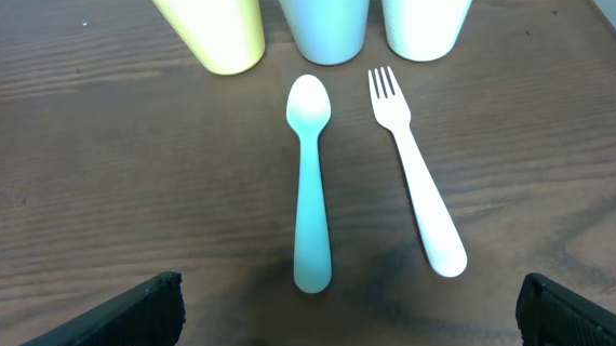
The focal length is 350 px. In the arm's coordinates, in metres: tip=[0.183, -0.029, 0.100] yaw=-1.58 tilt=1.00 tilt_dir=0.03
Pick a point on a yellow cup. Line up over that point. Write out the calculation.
Yellow cup: pixel (206, 1)
Where the gripper would land: (356, 335)
Gap right in the image ≈ -0.093 m
Gap up in the image ≈ 0.190 m
Image right, in the arm's axes = (cos(yaw), sin(yaw)) = (cos(-1.58), sin(-1.58)) = (-0.009, -1.000)
Image up, in the arm's axes = (-sin(yaw), cos(yaw)) = (1.000, -0.009)
Move = gap right × image right + gap up × image up = -0.093 × (-0.009, -1.000) + 0.190 × (1.000, -0.009) = (0.191, 0.091) m
New position = tip + move = (0.183, -0.029) + (0.191, 0.091) = (0.374, 0.062) m
Distance to move = √(0.191² + 0.091²) = 0.212 m
Lined up to begin with (within 0.02 m)? 0.212 ≥ 0.02, so no
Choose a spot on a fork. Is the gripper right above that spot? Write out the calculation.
Fork: pixel (444, 249)
Where the gripper would land: (356, 335)
Gap right in the image ≈ 0.052 m
Gap up in the image ≈ 0.045 m
Image right, in the arm's axes = (cos(yaw), sin(yaw)) = (cos(-1.58), sin(-1.58)) = (-0.009, -1.000)
Image up, in the arm's axes = (-sin(yaw), cos(yaw)) = (1.000, -0.009)
Move = gap right × image right + gap up × image up = 0.052 × (-0.009, -1.000) + 0.045 × (1.000, -0.009) = (0.045, -0.052) m
New position = tip + move = (0.183, -0.029) + (0.045, -0.052) = (0.228, -0.081) m
Distance to move = √(0.045² + (-0.052)²) = 0.069 m
Lined up (within 0.02 m)? 0.069 ≥ 0.02, so no
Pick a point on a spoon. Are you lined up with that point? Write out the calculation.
Spoon: pixel (307, 112)
Where the gripper would land: (356, 335)
Gap right in the image ≈ -0.035 m
Gap up in the image ≈ 0.150 m
Image right, in the arm's axes = (cos(yaw), sin(yaw)) = (cos(-1.58), sin(-1.58)) = (-0.009, -1.000)
Image up, in the arm's axes = (-sin(yaw), cos(yaw)) = (1.000, -0.009)
Move = gap right × image right + gap up × image up = -0.035 × (-0.009, -1.000) + 0.150 × (1.000, -0.009) = (0.150, 0.034) m
New position = tip + move = (0.183, -0.029) + (0.150, 0.034) = (0.333, 0.005) m
Distance to move = √(0.150² + 0.034²) = 0.154 m
Lined up (within 0.02 m)? 0.154 ≥ 0.02, so no
